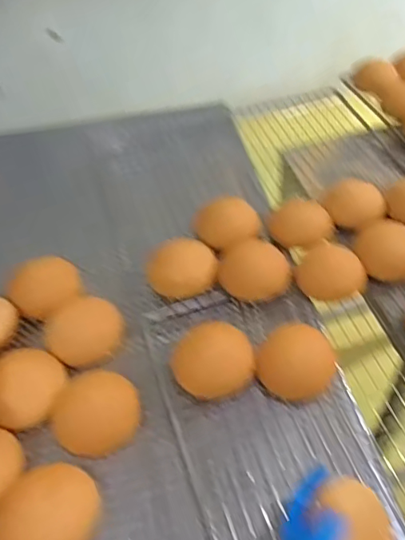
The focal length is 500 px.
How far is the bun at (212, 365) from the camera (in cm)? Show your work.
Opposite edges: (169, 360), (254, 360)
Real span ≈ 10.9 cm
Span in the image = 254 - 169 = 85 px
Distance = focal length · real span / span in the image = 500 · 10.9 / 85 = 64.1 cm
